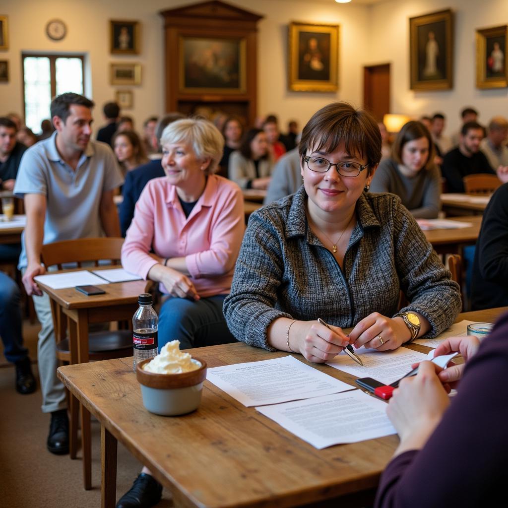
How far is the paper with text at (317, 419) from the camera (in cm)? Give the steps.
Opposite edges: (257, 408), (395, 433)
True span across the view ≈ 26.9 cm
Span in the image = √((395 - 257)² + (433 - 408)²) = 140 px
Focal length ≈ 680 px
Depth = focal length · true span / span in the image = 680 · 26.9 / 140 = 130.7 cm
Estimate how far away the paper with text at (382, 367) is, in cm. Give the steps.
Opposite edges: (328, 362), (424, 360)
True span across the view ≈ 23.4 cm
Span in the image = √((424 - 328)² + (362 - 360)²) = 96 px
Depth = focal length · true span / span in the image = 680 · 23.4 / 96 = 165.7 cm
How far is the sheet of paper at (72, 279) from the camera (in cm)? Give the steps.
Opposite edges: (34, 278), (109, 282)
True span across the view ≈ 31.3 cm
Span in the image = √((109 - 34)² + (282 - 278)²) = 75 px
Depth = focal length · true span / span in the image = 680 · 31.3 / 75 = 283.8 cm
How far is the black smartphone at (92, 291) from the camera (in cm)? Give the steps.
Opposite edges: (77, 290), (104, 290)
True span across the view ≈ 10.5 cm
Span in the image = 104 - 77 = 27 px
Depth = focal length · true span / span in the image = 680 · 10.5 / 27 = 264.4 cm
